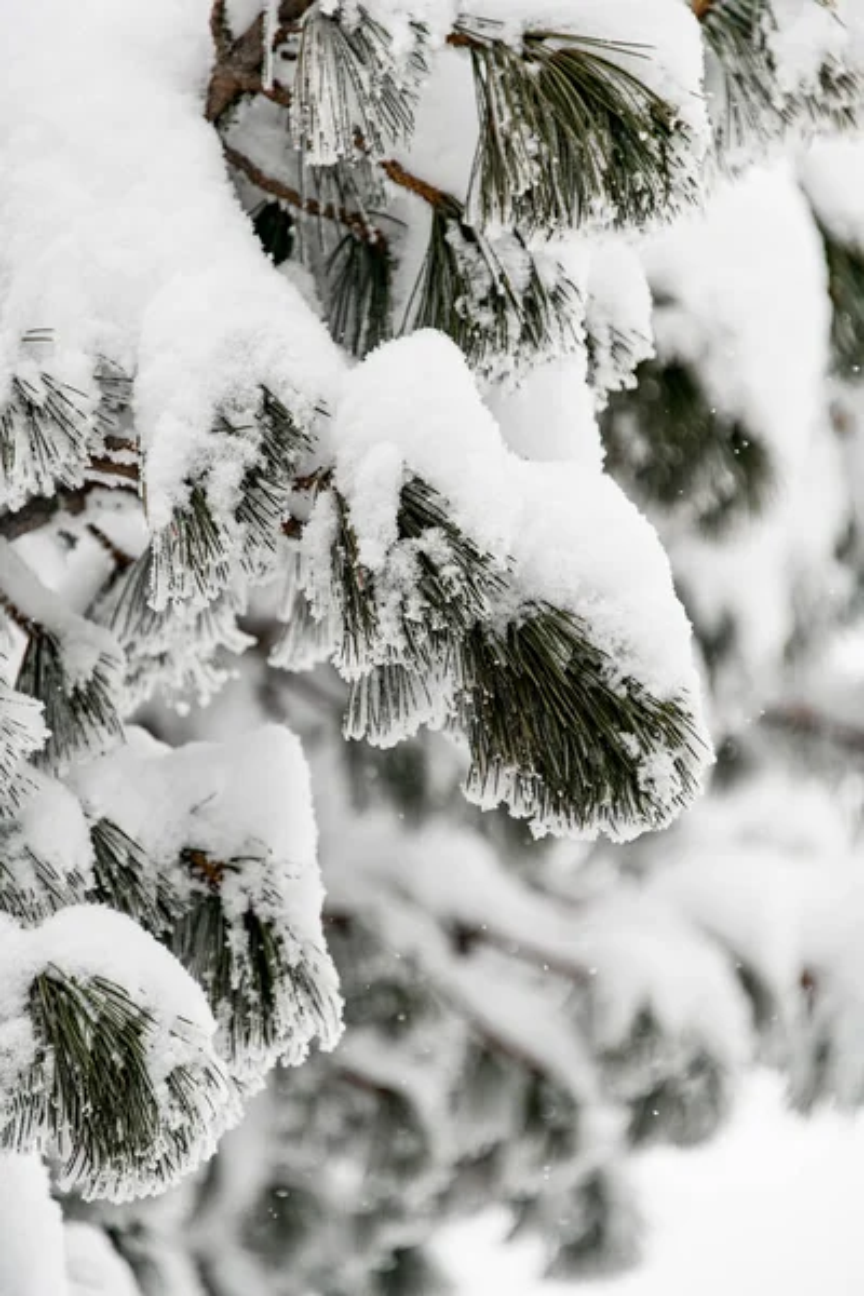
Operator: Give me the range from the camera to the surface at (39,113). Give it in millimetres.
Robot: About 961 millimetres
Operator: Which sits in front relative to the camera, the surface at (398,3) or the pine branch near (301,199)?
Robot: The surface at (398,3)
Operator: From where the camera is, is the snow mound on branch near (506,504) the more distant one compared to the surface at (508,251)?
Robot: No
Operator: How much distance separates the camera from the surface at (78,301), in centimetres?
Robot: About 90.6 centimetres
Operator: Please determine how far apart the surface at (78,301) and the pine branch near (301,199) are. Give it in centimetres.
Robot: About 16.7 centimetres
